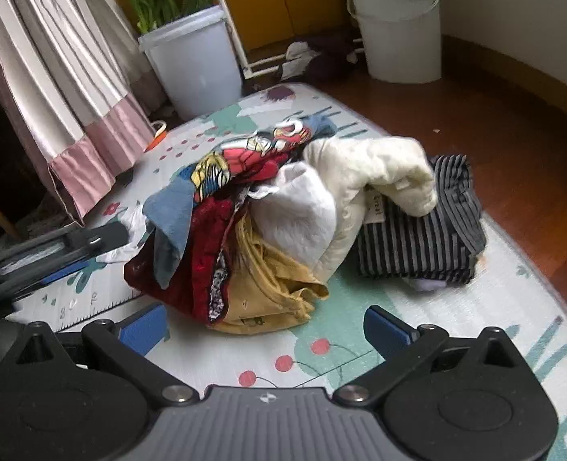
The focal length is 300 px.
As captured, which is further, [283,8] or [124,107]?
[283,8]

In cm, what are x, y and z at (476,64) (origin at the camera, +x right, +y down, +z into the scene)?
(76.2, -64.1, 85.9)

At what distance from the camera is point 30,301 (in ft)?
1.804

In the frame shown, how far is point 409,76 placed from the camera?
824 mm

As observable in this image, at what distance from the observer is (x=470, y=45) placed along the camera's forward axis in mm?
825

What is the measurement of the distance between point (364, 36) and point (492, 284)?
34.94 inches

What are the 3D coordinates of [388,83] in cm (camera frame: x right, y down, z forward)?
(35.4, -48.3, 86.9)

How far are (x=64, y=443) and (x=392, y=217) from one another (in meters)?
0.394

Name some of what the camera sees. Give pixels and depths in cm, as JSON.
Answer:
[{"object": "pink-hemmed curtain", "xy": [67, 96], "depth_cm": 51.1}, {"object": "label", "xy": [377, 210], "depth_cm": 38.6}]

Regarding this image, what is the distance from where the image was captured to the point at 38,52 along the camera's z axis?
0.410 m

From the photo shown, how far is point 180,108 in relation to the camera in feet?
3.271

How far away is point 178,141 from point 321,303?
0.728 metres

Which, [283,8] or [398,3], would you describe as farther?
[283,8]

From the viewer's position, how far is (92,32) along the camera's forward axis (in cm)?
56.1

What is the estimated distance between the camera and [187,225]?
0.308 metres

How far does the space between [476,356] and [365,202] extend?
0.332m

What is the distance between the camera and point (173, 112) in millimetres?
1055

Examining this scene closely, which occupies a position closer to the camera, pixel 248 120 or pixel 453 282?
pixel 453 282
